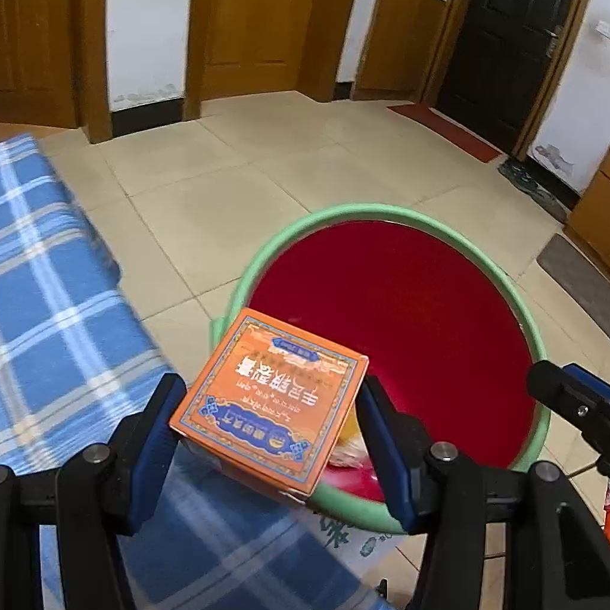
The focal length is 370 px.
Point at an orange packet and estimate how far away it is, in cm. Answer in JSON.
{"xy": [267, 405], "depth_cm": 9.9}
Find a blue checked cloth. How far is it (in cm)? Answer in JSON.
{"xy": [230, 582], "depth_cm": 11.0}
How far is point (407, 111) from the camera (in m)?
2.217
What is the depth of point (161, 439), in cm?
8.9
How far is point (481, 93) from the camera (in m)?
2.079
